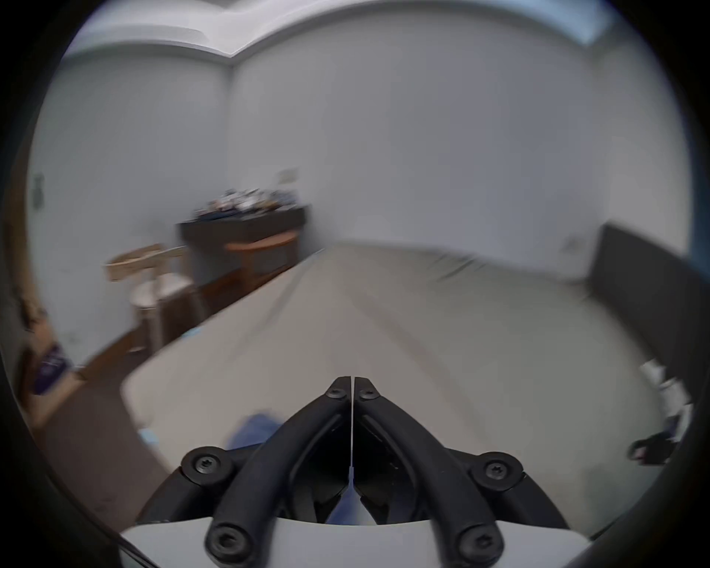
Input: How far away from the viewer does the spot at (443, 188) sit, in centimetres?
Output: Roughly 117.5 centimetres.
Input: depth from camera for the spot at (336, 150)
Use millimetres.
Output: Somewhere near 1286 millimetres.
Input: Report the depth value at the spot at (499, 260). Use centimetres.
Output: About 121.0 centimetres from the camera.
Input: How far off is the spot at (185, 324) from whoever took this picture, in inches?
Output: Its depth is about 50.1 inches.
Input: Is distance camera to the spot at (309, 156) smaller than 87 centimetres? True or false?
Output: False
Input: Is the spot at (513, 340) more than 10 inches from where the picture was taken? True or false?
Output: True
